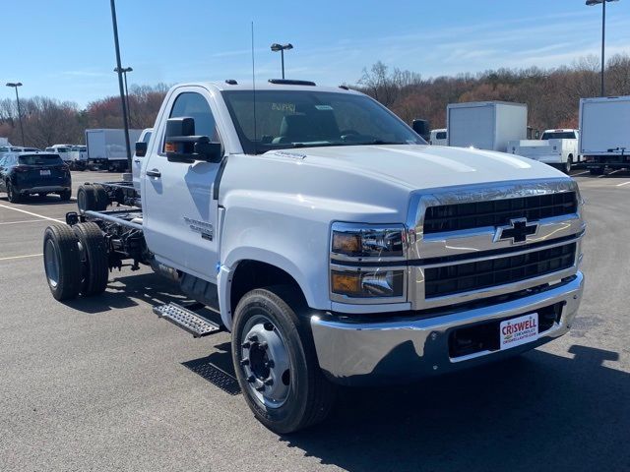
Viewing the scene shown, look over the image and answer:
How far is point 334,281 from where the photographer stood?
3256 millimetres

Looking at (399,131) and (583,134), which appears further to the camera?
(583,134)

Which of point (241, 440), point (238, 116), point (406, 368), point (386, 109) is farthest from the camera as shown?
point (386, 109)

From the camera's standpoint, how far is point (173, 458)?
363cm

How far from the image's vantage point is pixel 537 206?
146 inches

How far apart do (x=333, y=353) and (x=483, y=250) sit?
1.00 m

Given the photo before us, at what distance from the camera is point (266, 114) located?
4719mm

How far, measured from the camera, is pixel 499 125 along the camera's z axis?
102 ft

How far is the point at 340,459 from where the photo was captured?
3576mm

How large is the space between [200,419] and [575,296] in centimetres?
256

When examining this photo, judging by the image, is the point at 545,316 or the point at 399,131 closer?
the point at 545,316

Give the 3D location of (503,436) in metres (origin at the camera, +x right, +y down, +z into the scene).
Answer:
(1.15, 1.22, 3.81)

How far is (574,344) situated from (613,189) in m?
18.6

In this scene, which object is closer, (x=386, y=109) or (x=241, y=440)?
(x=241, y=440)

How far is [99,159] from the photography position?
47.0m

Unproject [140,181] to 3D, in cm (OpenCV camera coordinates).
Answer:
(-161, -50, 579)

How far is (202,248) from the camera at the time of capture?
4680 millimetres

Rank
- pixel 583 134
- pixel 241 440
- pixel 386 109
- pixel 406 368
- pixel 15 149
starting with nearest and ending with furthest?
1. pixel 406 368
2. pixel 241 440
3. pixel 386 109
4. pixel 583 134
5. pixel 15 149

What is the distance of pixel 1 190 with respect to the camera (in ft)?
77.8

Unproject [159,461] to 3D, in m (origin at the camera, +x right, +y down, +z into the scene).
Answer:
(-0.89, 1.30, 3.60)

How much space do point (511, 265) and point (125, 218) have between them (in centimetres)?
489

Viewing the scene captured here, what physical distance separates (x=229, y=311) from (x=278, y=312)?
78cm

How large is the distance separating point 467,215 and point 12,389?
364 centimetres
